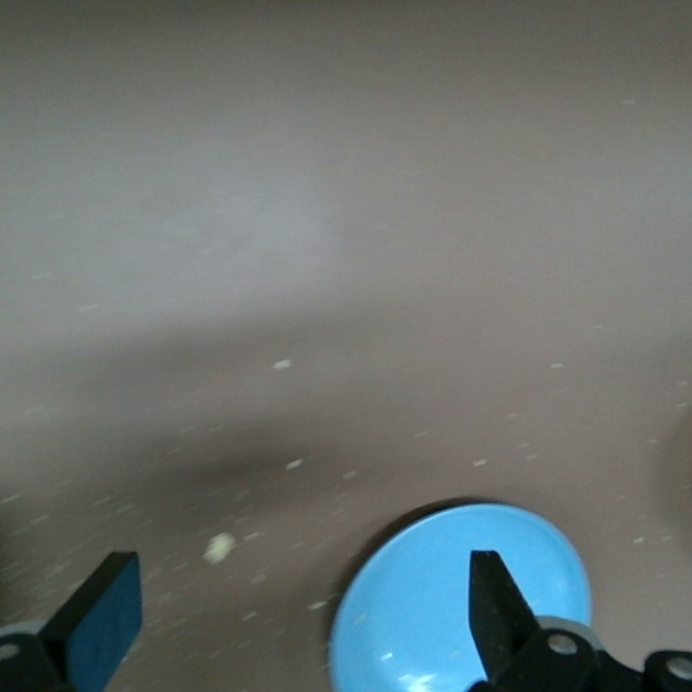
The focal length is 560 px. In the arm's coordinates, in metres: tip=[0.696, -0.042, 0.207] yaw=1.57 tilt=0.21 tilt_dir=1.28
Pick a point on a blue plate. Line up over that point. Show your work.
Blue plate: at (400, 635)
Going straight down, the gripper lands at: (261, 400)
Offset right in the picture ≈ 0.093 m
Offset up in the picture ≈ -0.181 m
Picture right, in the arm's axes = (cos(yaw), sin(yaw)) = (cos(1.57), sin(1.57)) = (0.001, 1.000)
Picture up, in the arm's axes = (-sin(yaw), cos(yaw)) = (-1.000, 0.001)
Move = offset right × picture right + offset up × picture up = 0.093 × (0.001, 1.000) + (-0.181) × (-1.000, 0.001) = (0.181, 0.093) m
New position = tip + move = (0.696, -0.042) + (0.181, 0.093) = (0.877, 0.051) m
Distance to move = √(0.181² + 0.093²) = 0.203 m
Lined up already (within 0.02 m)? 0.203 ≥ 0.02, so no
